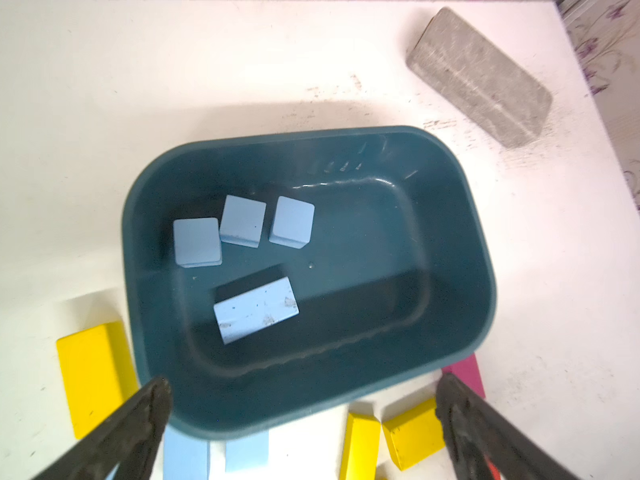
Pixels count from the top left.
The TCP must translate sideways to align with the tub at (361, 258), by 5.3 cm to the right.
Looking down the gripper's axis, the fingertips are behind the tub at (361, 258) by 15.2 cm.
